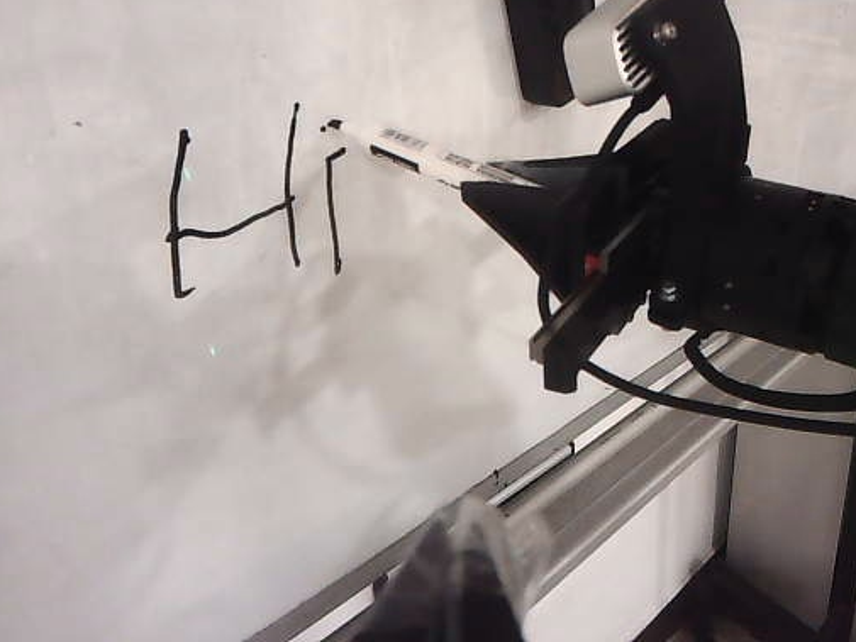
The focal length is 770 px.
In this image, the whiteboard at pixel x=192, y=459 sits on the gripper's left.
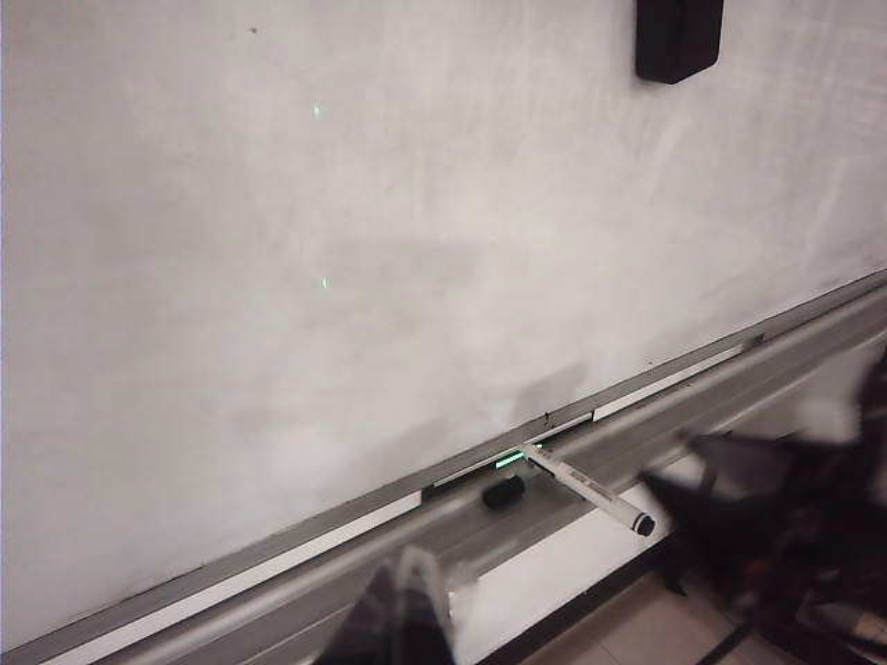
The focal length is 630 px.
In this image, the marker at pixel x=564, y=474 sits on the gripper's right.
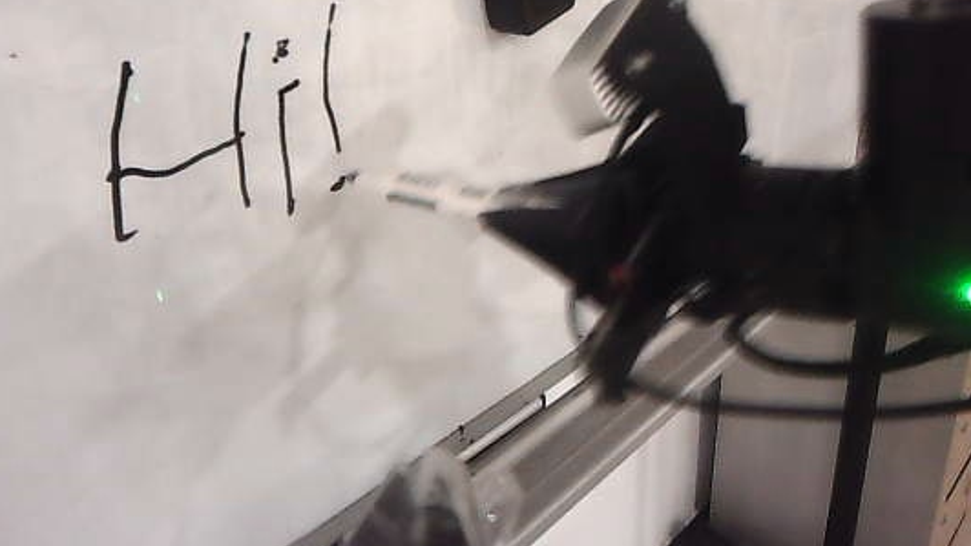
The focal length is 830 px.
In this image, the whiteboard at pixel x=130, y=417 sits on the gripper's left.
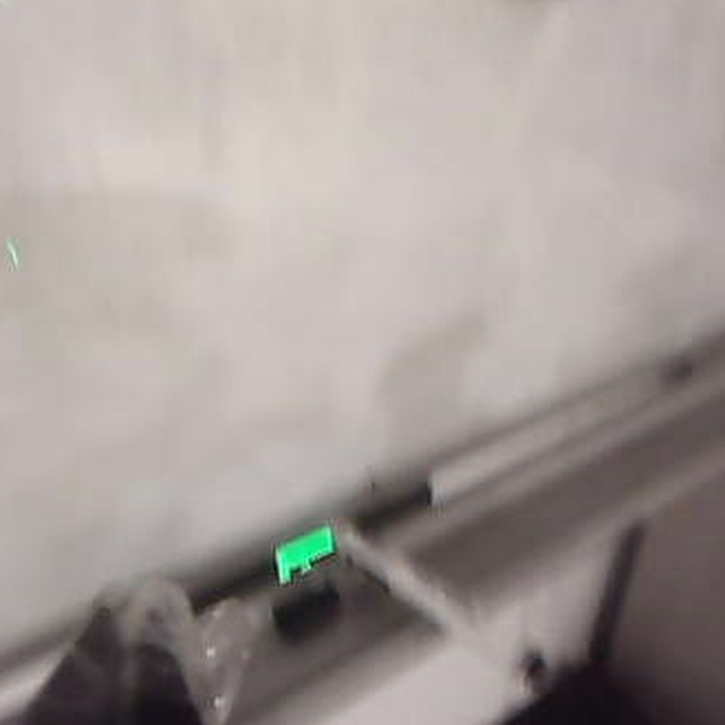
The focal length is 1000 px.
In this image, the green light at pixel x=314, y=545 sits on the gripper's right.
